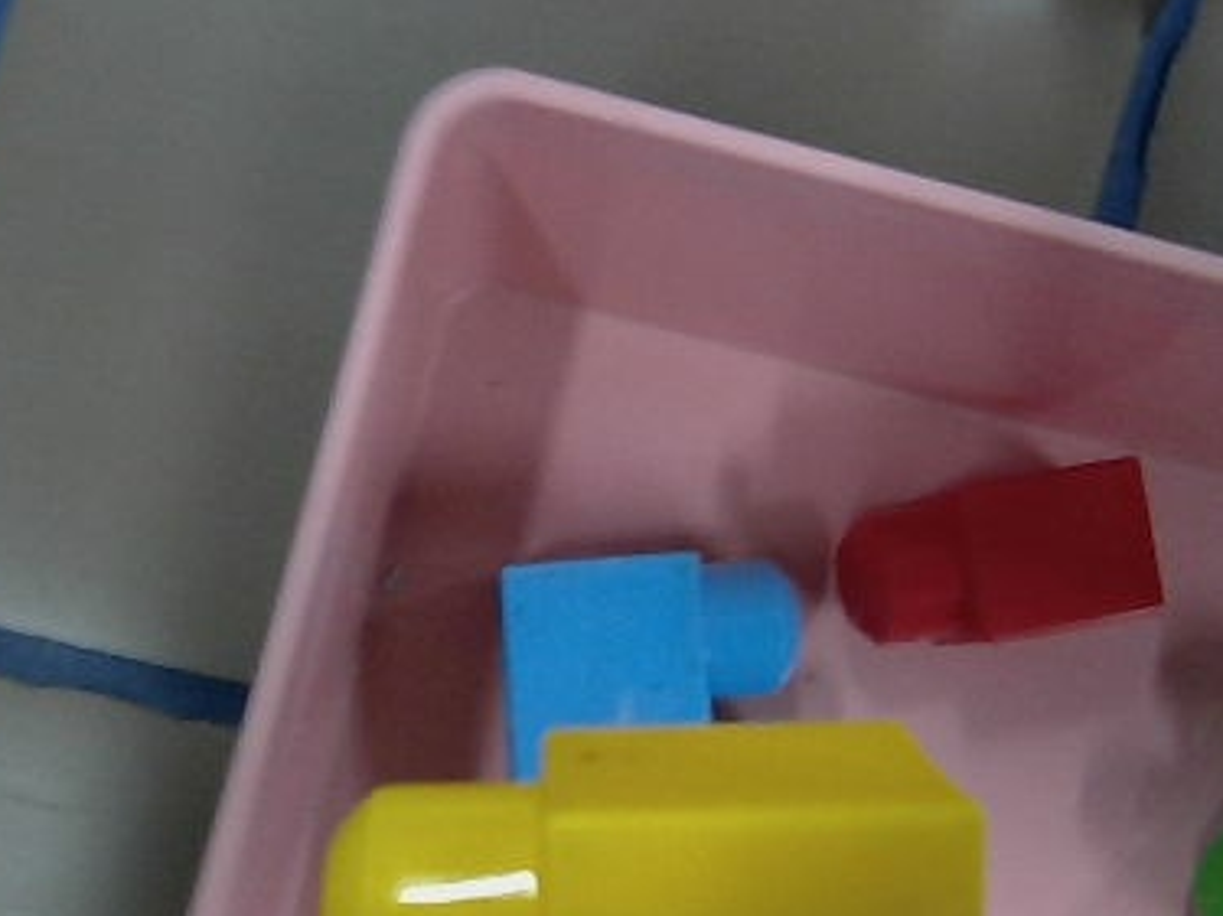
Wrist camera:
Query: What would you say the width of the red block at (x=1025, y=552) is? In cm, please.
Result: 3.1 cm.
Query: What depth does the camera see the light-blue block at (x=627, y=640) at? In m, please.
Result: 0.286 m.
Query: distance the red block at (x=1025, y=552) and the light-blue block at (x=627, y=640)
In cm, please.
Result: 8.1 cm.
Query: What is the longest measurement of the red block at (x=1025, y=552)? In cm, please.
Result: 6.1 cm.
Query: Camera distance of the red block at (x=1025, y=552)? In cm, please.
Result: 29.7 cm.
